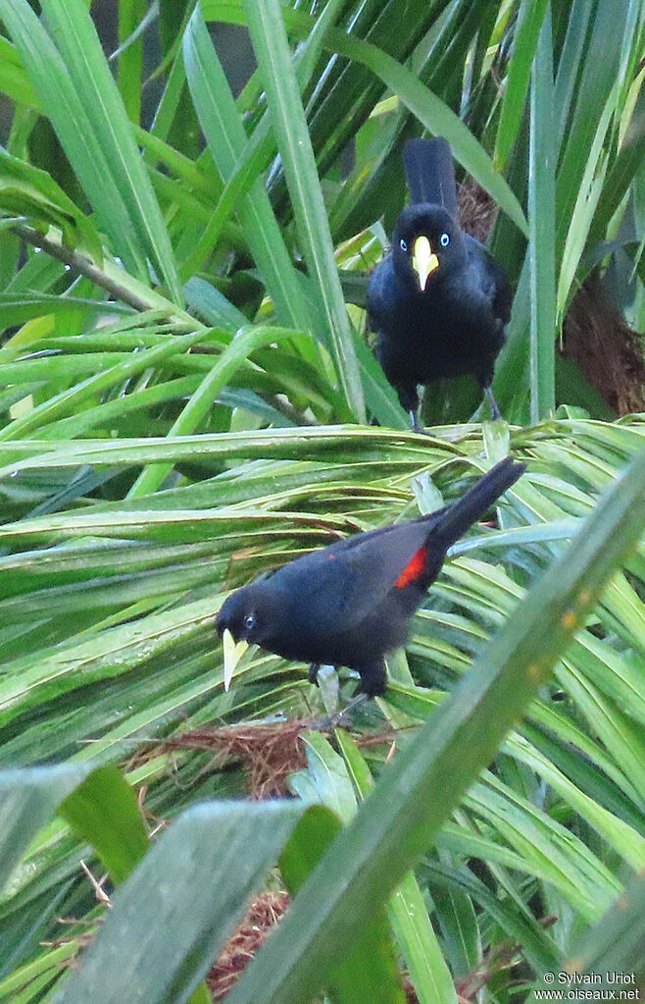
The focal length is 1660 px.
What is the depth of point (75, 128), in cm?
122.0
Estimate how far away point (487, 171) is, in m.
1.237
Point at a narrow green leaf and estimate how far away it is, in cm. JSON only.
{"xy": [227, 164], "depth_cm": 131.4}
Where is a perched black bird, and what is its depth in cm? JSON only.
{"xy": [354, 590], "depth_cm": 109.6}
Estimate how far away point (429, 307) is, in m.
1.539
